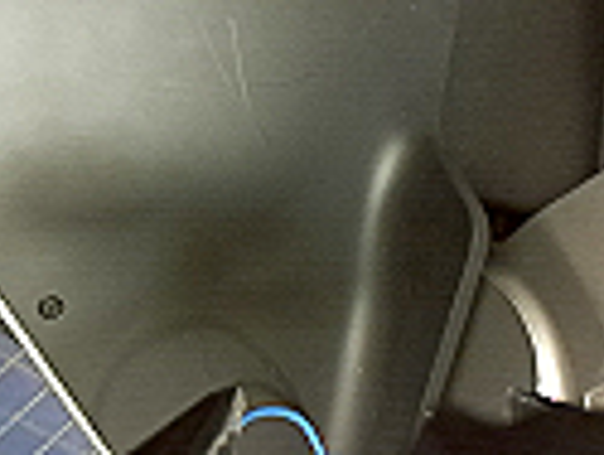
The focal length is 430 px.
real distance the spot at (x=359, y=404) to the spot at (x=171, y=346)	0.11 metres
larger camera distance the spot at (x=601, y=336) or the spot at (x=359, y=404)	the spot at (x=359, y=404)
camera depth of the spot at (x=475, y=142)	0.29 metres
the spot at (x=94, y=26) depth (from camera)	0.16 metres
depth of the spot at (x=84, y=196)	0.17 metres
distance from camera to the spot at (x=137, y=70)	0.17 metres
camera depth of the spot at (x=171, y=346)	0.19 metres
